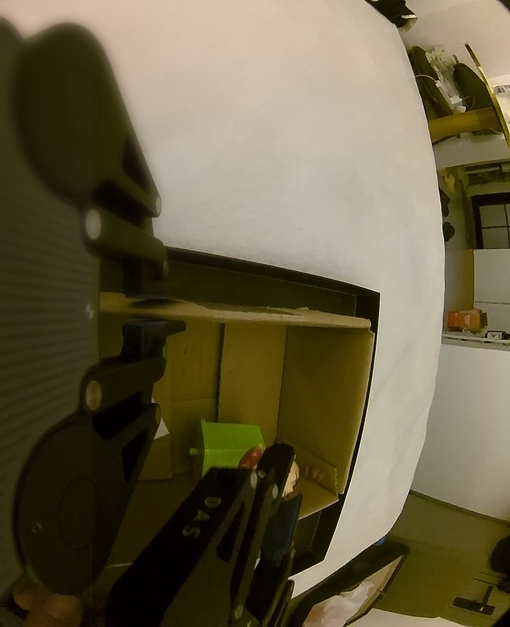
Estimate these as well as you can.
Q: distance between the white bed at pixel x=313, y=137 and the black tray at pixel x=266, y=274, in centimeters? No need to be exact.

approx. 19 centimetres

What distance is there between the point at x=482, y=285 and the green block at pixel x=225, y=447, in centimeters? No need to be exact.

approx. 259 centimetres

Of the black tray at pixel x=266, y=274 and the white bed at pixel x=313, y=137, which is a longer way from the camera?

the white bed

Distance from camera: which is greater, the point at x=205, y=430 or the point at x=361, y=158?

the point at x=361, y=158

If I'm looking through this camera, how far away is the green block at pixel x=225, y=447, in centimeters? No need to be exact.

approx. 19 centimetres

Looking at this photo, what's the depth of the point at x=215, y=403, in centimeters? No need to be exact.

approx. 23 centimetres

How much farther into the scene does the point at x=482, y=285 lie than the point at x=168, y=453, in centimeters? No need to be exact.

approx. 164 centimetres

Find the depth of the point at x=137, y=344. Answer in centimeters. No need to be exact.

approx. 9 centimetres

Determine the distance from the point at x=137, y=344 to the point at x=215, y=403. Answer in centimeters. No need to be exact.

approx. 15 centimetres

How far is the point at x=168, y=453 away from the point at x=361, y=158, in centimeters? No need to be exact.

approx. 42 centimetres

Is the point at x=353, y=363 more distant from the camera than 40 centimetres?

no

